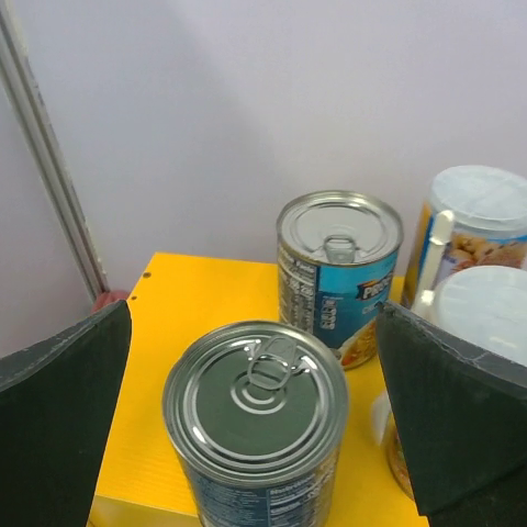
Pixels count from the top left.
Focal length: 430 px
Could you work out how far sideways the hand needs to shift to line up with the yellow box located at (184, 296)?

2.6 inches to the left

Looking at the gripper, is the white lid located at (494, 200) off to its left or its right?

right

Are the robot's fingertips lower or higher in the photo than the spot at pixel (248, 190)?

lower

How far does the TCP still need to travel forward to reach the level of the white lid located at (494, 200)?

4.1 inches

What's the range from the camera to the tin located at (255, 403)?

7.7 inches

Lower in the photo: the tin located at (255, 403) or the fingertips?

the tin located at (255, 403)

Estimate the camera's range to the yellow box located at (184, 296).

15.9 inches

